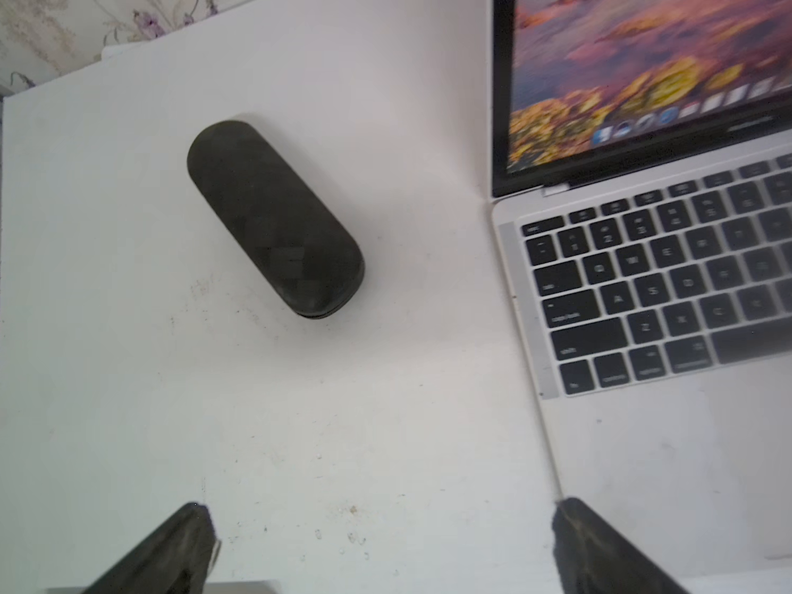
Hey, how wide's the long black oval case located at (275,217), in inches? 2 inches
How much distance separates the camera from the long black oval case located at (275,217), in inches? 9 inches
